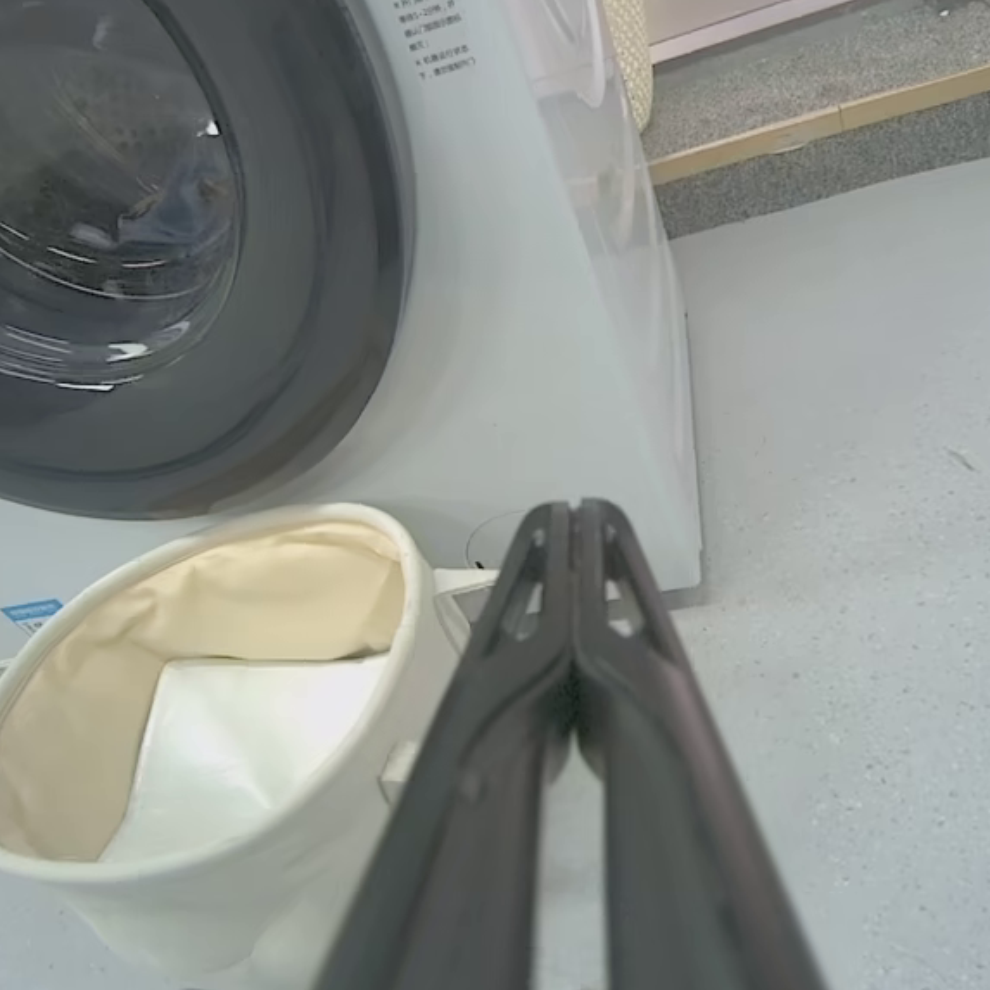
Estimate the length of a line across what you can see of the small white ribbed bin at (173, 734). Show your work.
Actual size ≈ 26.2 cm
Edge pixels: (87, 919), (280, 509)
Apparent size = sqrt((280 - 87)^2 + (919 - 509)^2) = 453 px
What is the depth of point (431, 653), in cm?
46.4
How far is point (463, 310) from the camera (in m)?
0.51
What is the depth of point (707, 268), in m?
1.08
